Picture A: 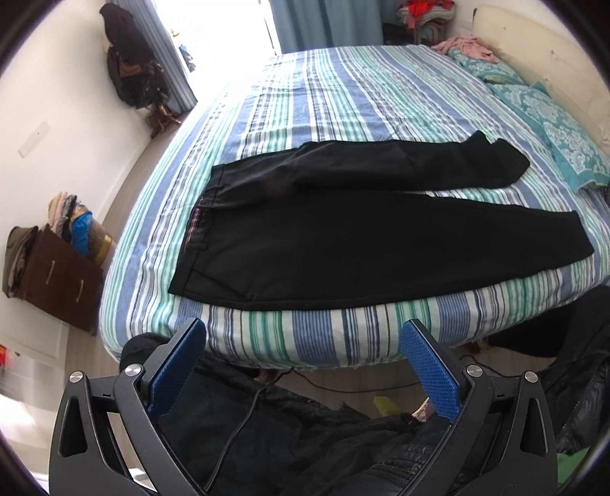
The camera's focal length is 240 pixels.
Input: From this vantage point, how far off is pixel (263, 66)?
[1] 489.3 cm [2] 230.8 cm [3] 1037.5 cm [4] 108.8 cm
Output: [4]
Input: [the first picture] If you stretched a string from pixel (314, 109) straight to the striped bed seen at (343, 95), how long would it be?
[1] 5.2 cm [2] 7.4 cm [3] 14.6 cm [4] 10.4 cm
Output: [3]
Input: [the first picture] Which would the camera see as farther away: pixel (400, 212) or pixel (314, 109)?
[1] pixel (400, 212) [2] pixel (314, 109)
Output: [2]
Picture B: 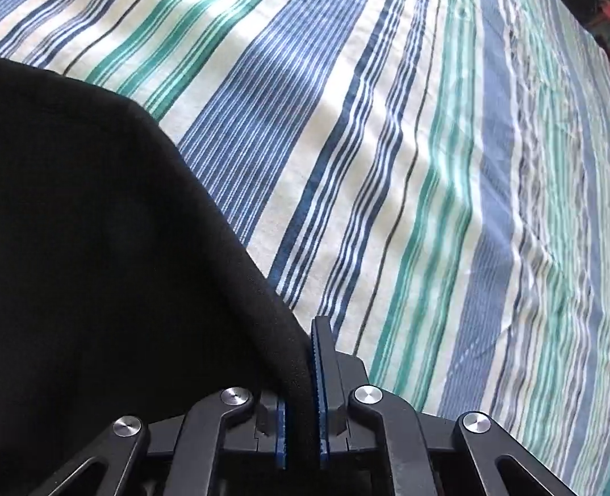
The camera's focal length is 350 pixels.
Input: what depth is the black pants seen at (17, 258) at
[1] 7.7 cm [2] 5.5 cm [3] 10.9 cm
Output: [3]
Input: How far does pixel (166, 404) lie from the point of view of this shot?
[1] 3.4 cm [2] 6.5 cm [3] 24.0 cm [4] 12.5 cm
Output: [4]
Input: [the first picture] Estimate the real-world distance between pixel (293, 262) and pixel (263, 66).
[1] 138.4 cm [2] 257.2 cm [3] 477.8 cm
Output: [1]
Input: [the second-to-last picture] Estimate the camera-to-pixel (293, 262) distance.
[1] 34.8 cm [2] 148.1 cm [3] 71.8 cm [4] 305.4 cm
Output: [1]
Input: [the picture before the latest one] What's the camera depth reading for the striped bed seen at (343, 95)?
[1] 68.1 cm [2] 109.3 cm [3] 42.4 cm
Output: [1]
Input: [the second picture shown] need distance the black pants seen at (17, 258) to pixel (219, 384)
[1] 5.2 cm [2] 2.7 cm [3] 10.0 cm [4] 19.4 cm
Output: [3]
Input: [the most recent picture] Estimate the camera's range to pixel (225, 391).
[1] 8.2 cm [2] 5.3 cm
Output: [1]
